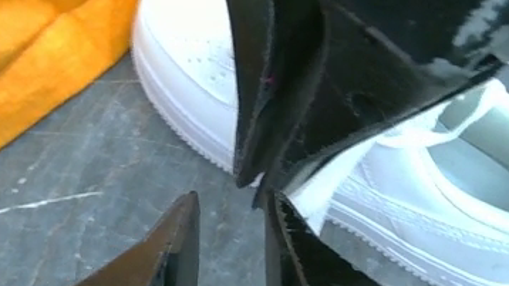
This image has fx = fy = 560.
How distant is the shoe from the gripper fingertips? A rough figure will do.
129 millimeters
